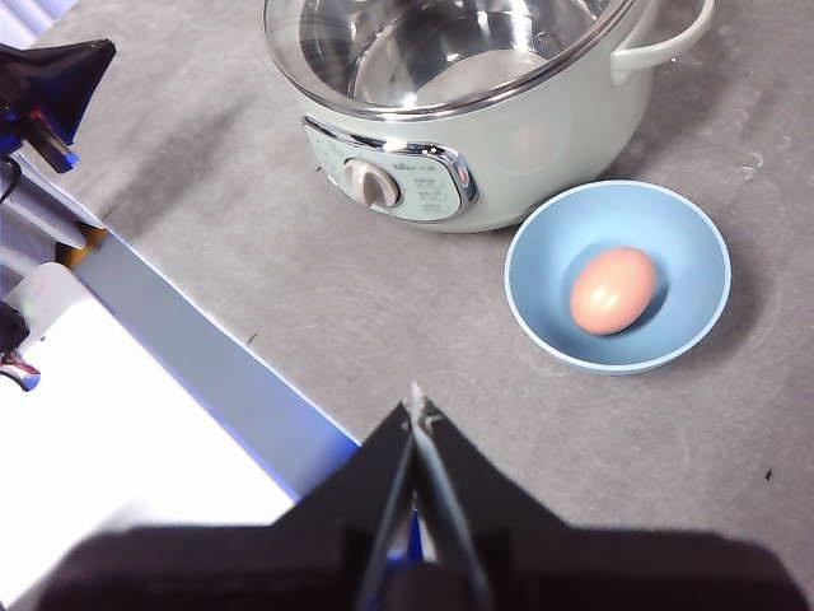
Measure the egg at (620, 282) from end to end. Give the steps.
True span ≈ 5.8 cm
Opposite edges: (578, 325), (647, 256)
Span in pixels = sqrt((647 - 578)^2 + (325 - 256)^2) = 98 px
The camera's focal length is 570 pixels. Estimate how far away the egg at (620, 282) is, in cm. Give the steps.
Distance = focal length * true span / span in pixels = 570 * 5.8 / 98 = 33.7 cm
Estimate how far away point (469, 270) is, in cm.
41.6
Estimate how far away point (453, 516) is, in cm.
8.5
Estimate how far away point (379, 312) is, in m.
0.422
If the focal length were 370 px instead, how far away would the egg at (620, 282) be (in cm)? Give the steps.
Distance = focal length * true span / span in pixels = 370 * 5.8 / 98 = 21.9 cm
